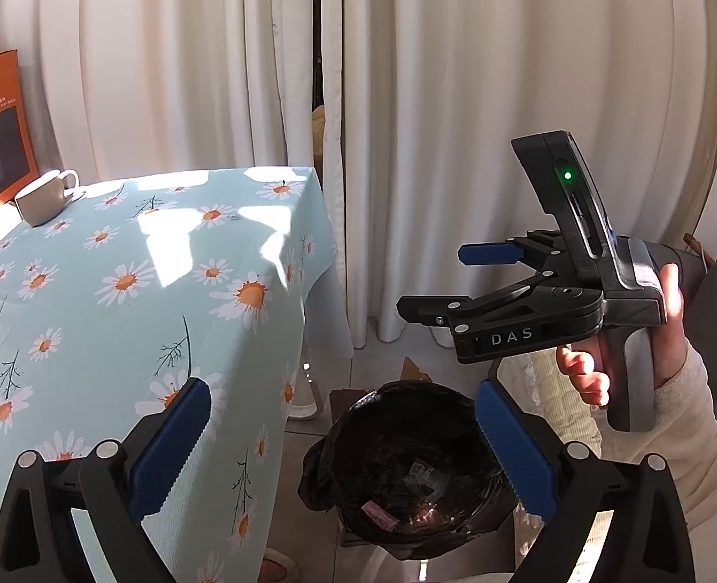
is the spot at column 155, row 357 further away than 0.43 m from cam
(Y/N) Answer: N
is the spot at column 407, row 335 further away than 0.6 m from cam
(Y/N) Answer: Y
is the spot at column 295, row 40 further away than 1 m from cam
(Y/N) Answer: N
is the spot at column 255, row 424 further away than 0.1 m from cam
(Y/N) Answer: Y
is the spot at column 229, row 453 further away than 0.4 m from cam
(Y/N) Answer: N
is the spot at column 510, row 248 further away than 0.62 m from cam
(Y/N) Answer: N
